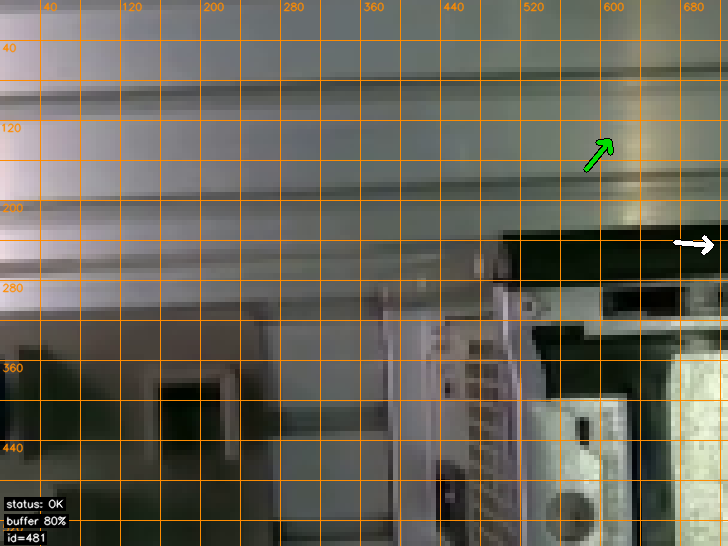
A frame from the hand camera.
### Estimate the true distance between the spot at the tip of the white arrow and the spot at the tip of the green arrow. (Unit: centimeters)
18.4

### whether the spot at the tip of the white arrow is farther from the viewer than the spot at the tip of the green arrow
no

